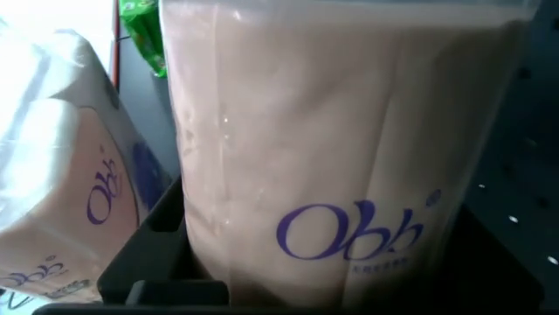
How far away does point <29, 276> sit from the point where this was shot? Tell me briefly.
Point <29, 276> lies at roughly 129 mm from the camera.
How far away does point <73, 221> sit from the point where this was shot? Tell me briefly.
Point <73, 221> lies at roughly 132 mm from the camera.
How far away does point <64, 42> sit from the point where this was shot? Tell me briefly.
Point <64, 42> lies at roughly 176 mm from the camera.
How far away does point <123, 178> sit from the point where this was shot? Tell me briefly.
Point <123, 178> lies at roughly 180 mm from the camera.
